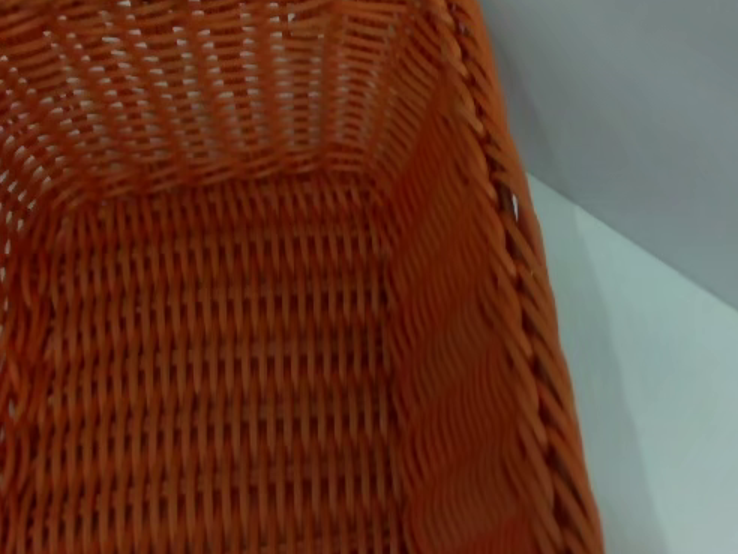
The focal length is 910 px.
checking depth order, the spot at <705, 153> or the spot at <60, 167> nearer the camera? spot at <705, 153>
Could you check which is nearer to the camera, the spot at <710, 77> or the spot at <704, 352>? spot at <710, 77>
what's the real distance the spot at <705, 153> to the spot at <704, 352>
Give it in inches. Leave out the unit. 3.2
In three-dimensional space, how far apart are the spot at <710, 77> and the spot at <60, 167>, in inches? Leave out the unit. 9.5
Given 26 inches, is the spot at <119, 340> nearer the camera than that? yes
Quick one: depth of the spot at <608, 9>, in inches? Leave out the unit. 11.2
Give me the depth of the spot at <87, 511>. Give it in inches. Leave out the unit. 12.4
